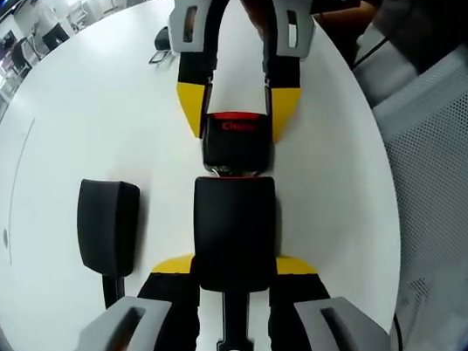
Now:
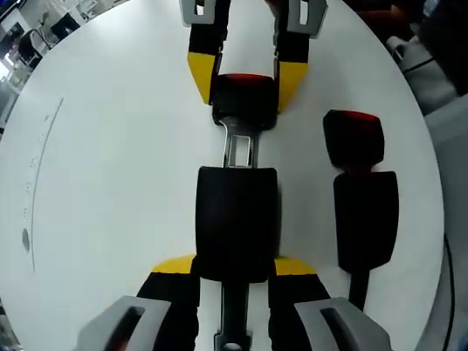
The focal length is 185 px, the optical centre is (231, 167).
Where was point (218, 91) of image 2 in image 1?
moved
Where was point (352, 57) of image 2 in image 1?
hidden
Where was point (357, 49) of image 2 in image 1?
hidden
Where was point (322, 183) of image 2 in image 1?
hidden
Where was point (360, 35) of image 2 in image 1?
hidden
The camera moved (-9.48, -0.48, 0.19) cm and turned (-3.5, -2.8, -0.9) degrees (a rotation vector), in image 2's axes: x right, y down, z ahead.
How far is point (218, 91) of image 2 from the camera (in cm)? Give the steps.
In image 1: it moved, so can't triangulate
Estimated depth: about 14.0 cm
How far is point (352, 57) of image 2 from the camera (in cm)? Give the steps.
In image 1: hidden, so can't triangulate
Estimated depth: about 18.3 cm
